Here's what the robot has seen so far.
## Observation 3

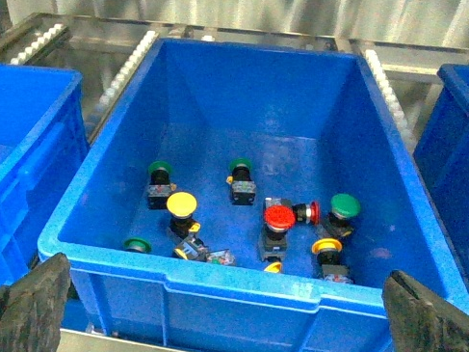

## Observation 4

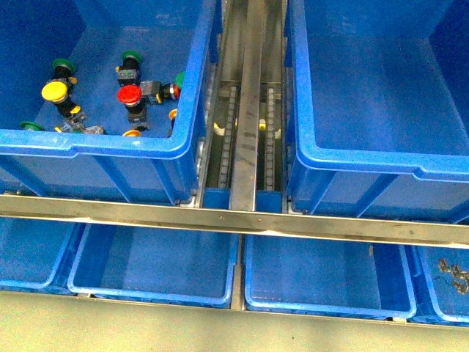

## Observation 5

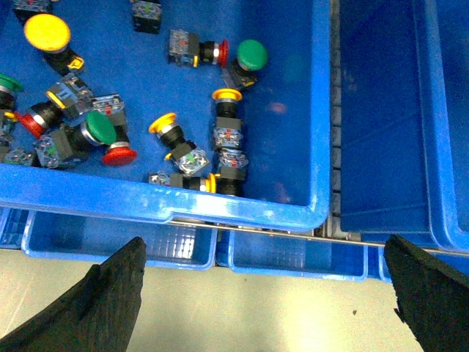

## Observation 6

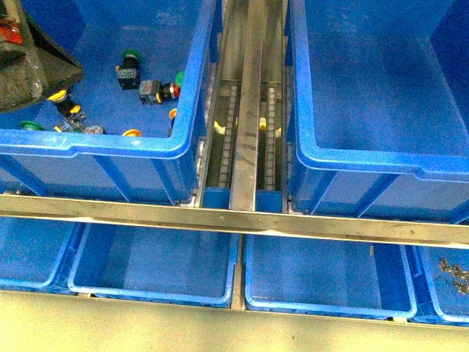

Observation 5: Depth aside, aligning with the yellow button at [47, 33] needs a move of 7.6 in to the left and 2.0 in up.
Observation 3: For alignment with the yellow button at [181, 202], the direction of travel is left.
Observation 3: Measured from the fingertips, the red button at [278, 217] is 17.0 in away.
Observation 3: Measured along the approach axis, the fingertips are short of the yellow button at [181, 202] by 14.8 in.
